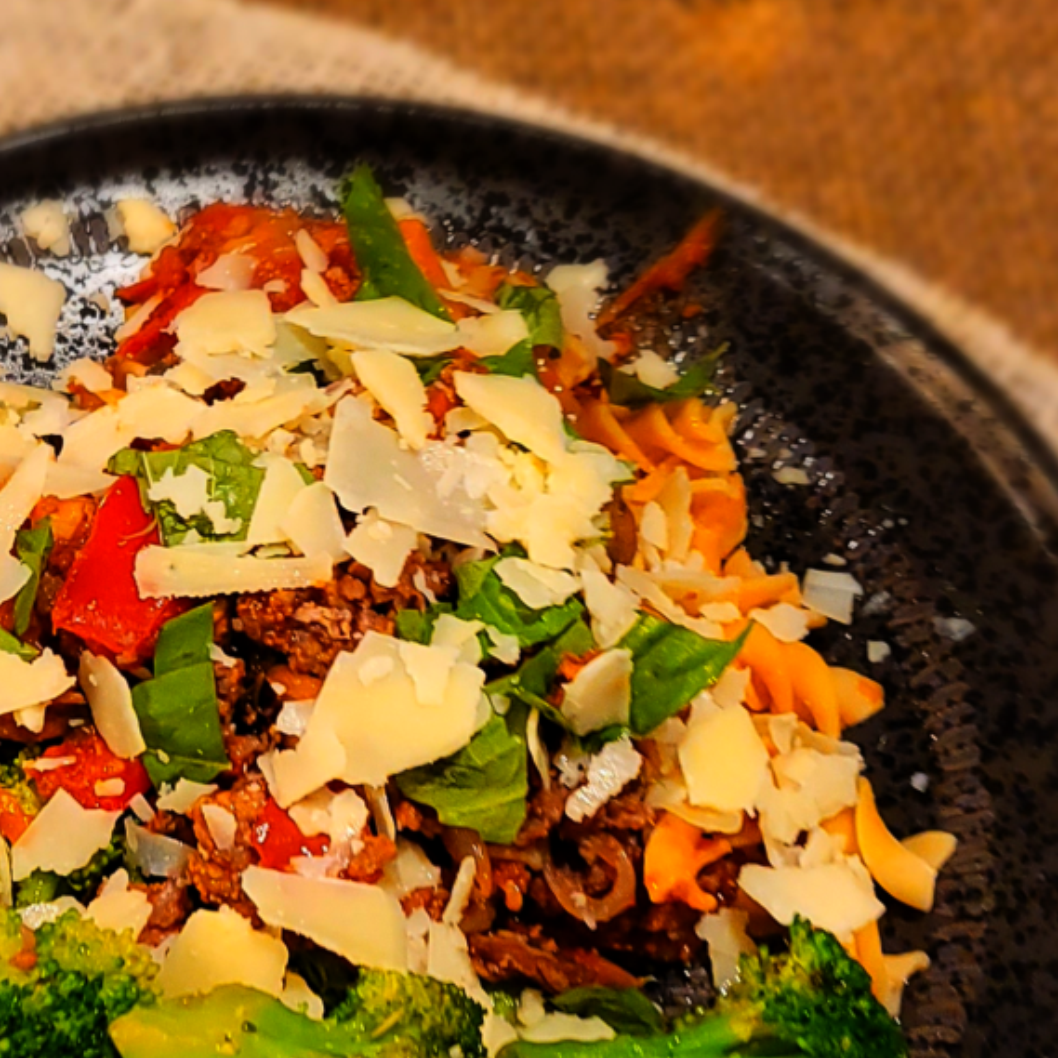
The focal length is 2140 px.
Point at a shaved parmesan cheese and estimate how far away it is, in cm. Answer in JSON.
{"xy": [382, 716], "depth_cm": 31.9}
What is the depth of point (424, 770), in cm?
32.8
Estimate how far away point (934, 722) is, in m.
0.362
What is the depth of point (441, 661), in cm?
32.1
